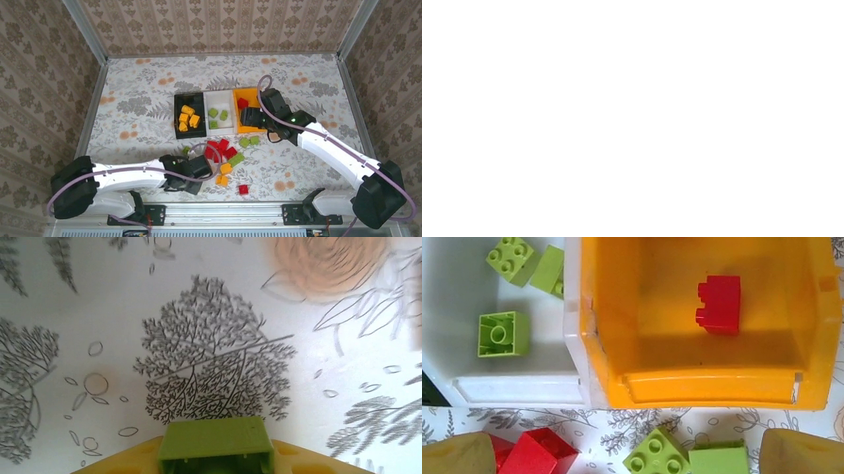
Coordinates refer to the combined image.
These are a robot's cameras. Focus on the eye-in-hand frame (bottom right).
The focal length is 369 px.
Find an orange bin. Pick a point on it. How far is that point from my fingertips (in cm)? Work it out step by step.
Where the fingertips would meet: pixel (627, 448), depth ≈ 9.3 cm
Orange bin: pixel (639, 309), depth ≈ 26.1 cm
Ahead = object depth − fingertip depth = 26.1 − 9.3 = 16.8 cm
Right of the fingertips ≈ 1.0 cm
Down from the fingertips ≈ -3.4 cm
Straight-line distance = √(ahead² + right² + down²) = √(16.8² + 1.0² + (-3.4)²) = 17.2 cm
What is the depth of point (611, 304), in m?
0.213
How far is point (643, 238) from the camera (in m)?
0.271
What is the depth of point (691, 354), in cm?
24.4
